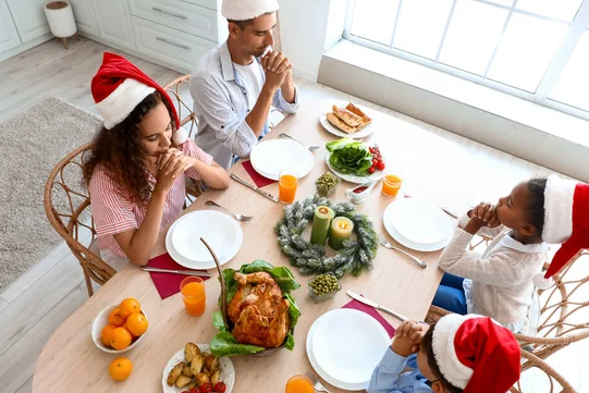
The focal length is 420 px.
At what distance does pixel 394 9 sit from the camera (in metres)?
3.60

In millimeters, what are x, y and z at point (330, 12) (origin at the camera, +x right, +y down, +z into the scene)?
(291, -1495, 3412)

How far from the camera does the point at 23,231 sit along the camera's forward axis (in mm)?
2425

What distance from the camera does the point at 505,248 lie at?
1483 millimetres

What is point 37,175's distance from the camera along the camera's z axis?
2733 mm

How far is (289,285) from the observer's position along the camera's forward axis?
1.20m

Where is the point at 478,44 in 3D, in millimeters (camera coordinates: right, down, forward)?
(1498, -1243, 3445)

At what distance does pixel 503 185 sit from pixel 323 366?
2431 millimetres

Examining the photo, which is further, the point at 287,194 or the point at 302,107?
the point at 302,107

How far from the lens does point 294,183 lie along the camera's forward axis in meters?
1.55

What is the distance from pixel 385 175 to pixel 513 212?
0.49 m

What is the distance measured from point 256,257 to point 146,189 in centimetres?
46

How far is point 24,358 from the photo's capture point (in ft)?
6.33

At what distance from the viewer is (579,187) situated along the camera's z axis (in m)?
1.27

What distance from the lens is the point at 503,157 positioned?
3289mm

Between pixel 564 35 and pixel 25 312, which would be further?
pixel 564 35

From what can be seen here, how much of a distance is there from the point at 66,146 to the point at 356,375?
2.67 m

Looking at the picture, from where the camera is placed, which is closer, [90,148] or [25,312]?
[90,148]

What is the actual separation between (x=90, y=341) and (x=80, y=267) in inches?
52.4

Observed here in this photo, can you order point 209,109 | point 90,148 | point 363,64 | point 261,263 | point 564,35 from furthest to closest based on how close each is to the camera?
point 363,64 → point 564,35 → point 209,109 → point 90,148 → point 261,263

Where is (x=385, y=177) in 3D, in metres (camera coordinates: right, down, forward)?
(0.36, -0.07, 1.68)

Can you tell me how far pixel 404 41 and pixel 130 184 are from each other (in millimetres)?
3029

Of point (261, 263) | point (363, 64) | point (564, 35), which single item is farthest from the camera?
point (363, 64)
